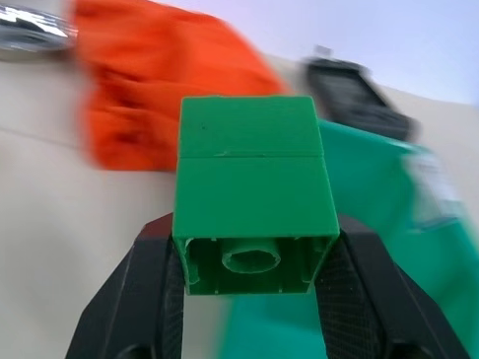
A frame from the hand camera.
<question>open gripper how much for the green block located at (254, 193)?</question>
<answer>I'd put it at 3.3 cm.</answer>
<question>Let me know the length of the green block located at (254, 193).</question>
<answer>Around 4.9 cm long.</answer>
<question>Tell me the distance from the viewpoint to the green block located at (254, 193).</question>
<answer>8.2 cm or so.</answer>
